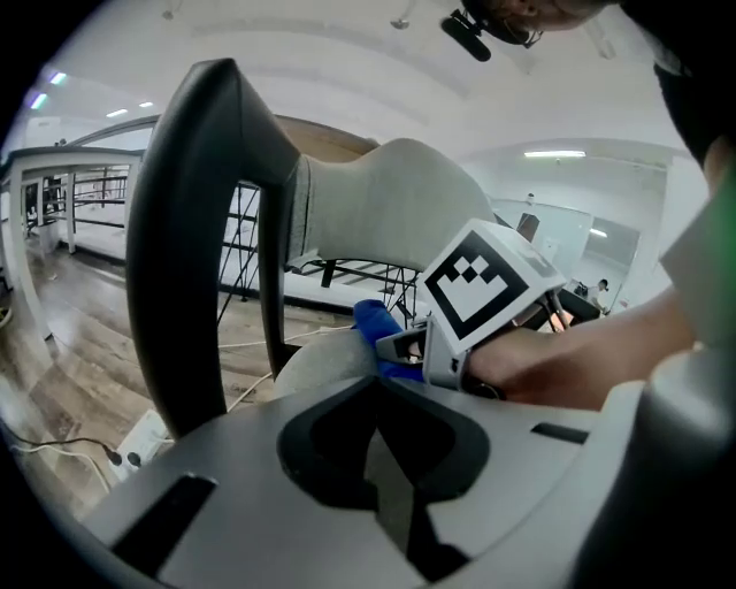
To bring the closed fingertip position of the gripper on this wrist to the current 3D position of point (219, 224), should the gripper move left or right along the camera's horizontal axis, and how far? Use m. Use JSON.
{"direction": "left", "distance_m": 0.061}

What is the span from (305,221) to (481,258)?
15.0cm

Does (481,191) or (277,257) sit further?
(481,191)

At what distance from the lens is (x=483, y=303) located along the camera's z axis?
0.088 m

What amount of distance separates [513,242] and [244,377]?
2.445ft

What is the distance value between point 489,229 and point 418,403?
0.105m

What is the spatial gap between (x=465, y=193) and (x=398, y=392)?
1.327 ft

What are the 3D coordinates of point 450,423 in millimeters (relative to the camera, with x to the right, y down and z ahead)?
(29, 48, 52)

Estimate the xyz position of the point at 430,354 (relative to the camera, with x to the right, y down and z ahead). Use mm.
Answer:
(42, 44, 116)

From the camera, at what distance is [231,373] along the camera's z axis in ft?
1.588

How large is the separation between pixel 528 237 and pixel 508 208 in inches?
106.42

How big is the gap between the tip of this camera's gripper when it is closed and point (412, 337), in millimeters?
52

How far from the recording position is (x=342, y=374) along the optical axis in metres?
0.170

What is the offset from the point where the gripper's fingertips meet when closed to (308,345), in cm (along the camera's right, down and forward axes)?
(-8.6, 1.2, 9.6)

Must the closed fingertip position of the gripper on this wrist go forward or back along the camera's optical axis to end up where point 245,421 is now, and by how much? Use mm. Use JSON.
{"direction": "back", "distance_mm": 60}

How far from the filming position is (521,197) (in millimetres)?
2687

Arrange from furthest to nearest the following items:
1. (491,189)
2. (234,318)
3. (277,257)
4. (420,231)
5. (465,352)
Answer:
1. (491,189)
2. (234,318)
3. (420,231)
4. (277,257)
5. (465,352)

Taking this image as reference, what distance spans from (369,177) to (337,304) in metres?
0.836

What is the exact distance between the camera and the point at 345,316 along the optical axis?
1040 millimetres

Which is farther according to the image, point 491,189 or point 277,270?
point 491,189

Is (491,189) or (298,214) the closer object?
(298,214)

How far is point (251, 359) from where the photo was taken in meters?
0.567

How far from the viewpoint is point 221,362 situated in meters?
0.496

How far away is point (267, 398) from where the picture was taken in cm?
46.9

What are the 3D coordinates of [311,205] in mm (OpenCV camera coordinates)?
(-57, -84, 150)

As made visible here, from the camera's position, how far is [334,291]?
1.105m

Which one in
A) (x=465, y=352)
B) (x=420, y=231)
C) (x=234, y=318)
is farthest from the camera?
(x=234, y=318)
